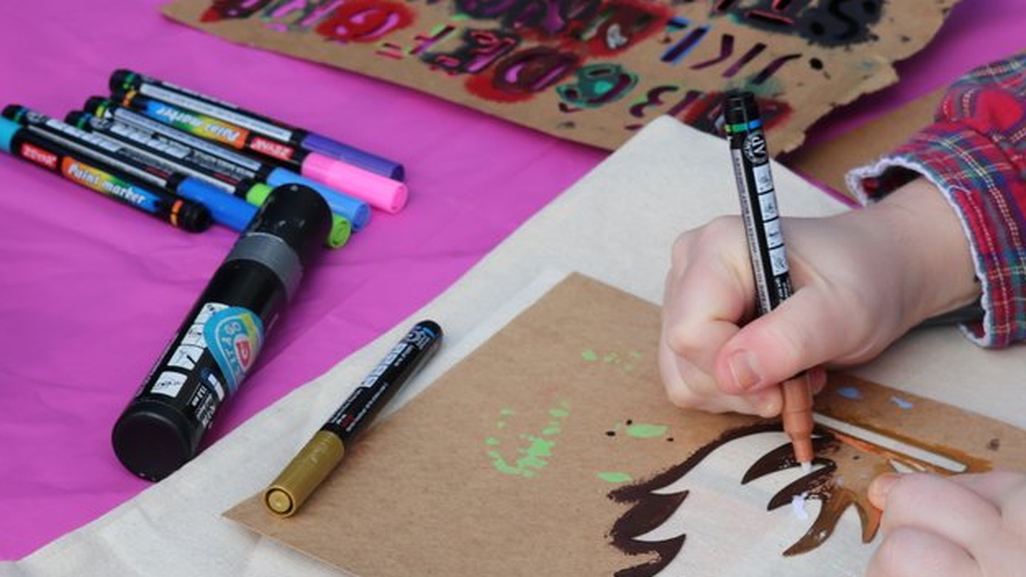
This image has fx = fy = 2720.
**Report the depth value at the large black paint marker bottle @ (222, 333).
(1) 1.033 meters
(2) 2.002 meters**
(1)

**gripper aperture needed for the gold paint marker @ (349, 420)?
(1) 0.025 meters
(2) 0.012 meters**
(2)

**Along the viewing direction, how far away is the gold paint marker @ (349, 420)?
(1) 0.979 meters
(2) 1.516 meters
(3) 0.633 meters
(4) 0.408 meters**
(1)

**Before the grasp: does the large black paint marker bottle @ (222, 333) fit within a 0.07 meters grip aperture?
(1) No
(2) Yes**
(2)

